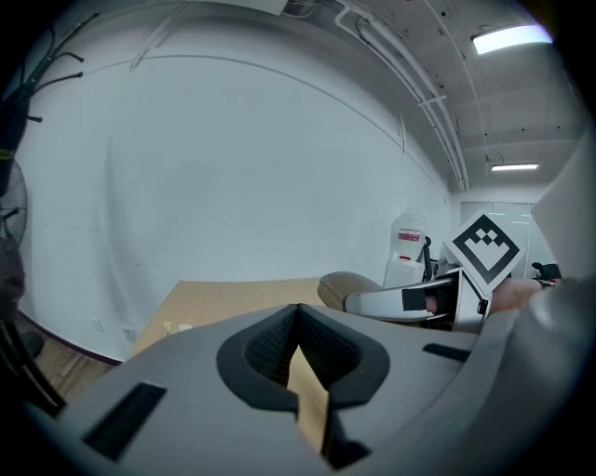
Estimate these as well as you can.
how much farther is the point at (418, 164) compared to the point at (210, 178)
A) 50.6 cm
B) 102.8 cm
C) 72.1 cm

B) 102.8 cm

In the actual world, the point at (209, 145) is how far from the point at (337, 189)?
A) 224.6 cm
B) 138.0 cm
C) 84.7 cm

C) 84.7 cm

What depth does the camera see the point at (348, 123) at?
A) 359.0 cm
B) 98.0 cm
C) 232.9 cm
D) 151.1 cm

B) 98.0 cm

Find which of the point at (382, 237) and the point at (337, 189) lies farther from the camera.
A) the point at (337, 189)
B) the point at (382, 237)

B) the point at (382, 237)

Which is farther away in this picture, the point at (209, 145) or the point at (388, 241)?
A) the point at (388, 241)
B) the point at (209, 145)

A) the point at (388, 241)

